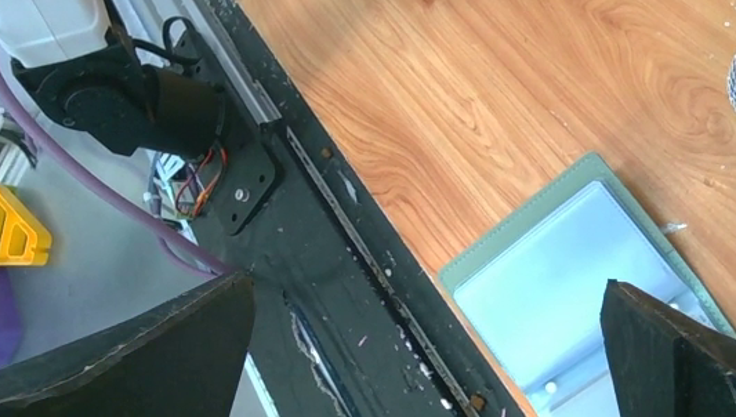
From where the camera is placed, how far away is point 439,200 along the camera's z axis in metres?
0.35

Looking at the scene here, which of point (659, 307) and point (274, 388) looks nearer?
point (659, 307)

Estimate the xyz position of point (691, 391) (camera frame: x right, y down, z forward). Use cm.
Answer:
(5.2, 2.9, 8.8)

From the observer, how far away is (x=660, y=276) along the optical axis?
0.806ft

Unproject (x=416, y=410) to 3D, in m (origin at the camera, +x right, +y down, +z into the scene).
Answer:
(0.029, 0.118, 0.342)

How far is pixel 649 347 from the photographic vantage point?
0.353 feet

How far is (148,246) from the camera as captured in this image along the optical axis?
556 millimetres

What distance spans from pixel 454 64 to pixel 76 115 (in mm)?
238

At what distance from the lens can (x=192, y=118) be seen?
0.46m

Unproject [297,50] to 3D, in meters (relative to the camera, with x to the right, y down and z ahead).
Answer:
(-0.051, -0.119, 0.458)

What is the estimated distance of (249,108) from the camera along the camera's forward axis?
0.48 metres

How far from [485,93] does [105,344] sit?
275 mm

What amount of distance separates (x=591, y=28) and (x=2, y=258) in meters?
0.68

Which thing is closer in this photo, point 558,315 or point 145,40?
point 558,315

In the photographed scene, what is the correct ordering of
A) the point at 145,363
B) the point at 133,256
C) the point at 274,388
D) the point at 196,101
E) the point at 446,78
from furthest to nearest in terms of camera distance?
1. the point at 133,256
2. the point at 196,101
3. the point at 274,388
4. the point at 446,78
5. the point at 145,363

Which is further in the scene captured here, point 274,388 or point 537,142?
point 274,388

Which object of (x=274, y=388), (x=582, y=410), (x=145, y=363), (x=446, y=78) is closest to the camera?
(x=145, y=363)

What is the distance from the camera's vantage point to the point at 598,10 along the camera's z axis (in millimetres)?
297

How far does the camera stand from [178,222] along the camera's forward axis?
529mm

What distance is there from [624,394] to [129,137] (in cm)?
38.6

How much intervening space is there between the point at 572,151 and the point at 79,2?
0.29 metres

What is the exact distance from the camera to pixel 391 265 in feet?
1.23

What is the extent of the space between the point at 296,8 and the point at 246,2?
0.223 ft
